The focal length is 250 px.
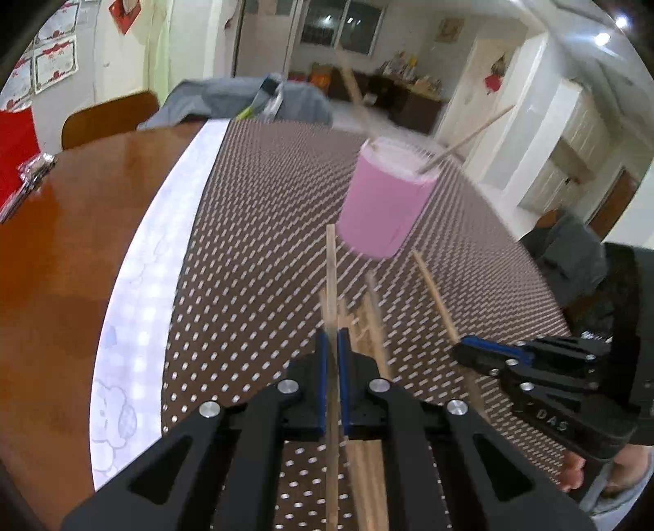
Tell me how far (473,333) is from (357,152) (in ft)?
1.29

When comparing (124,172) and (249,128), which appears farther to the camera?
(249,128)

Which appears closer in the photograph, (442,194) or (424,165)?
(424,165)

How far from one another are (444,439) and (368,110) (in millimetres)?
4536

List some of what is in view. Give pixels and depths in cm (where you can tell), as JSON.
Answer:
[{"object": "pink cup", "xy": [384, 200], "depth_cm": 22.8}, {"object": "round wooden table", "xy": [61, 266]}, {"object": "white cloth", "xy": [164, 253], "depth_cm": 22.2}]

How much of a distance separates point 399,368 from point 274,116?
0.65m

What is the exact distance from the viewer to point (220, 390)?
6.30 inches

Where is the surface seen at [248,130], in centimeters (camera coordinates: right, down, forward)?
(-16.8, -29.8, 44.3)

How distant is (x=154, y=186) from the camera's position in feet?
0.93

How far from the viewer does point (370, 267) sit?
0.892ft

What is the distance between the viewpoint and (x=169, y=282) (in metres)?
0.20

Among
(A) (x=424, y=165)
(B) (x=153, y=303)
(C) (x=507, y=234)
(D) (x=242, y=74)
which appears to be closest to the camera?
(B) (x=153, y=303)

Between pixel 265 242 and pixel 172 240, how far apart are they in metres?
0.11

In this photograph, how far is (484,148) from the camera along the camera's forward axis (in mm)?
2317

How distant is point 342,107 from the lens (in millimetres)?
3407

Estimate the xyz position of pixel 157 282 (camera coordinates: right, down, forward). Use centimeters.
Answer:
(-16.4, 1.0, 20.0)

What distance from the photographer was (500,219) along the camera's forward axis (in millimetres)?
455

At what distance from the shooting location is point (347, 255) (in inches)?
10.85
